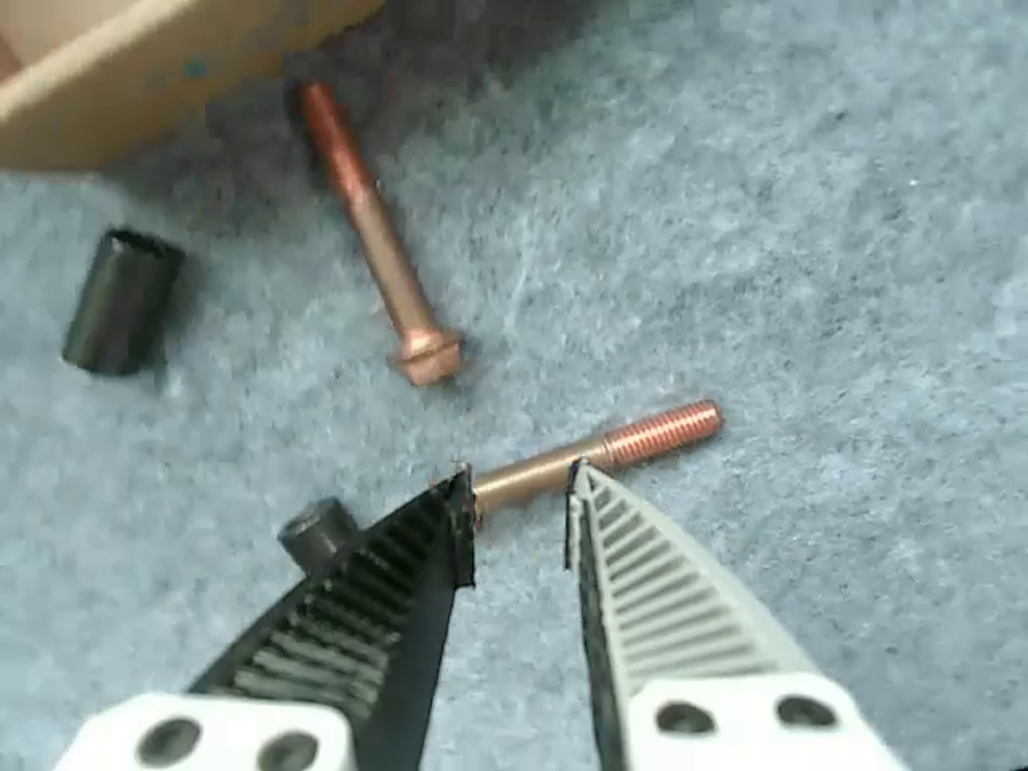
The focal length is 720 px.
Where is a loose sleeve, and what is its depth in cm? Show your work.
Location: (121, 301)
Edge pixels: (99, 375), (147, 235)
Size in pixels = sqrt((147 - 99)^2 + (375 - 235)^2) = 148 px
Real size ≈ 3.5 cm
Distance = focal length * real size / size in pixels = 720 * 3.5 / 148 = 17.0 cm
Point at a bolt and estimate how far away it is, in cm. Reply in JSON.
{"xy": [627, 439], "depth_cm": 18.1}
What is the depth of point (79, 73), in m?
0.122
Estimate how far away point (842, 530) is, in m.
0.191
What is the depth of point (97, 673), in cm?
21.0
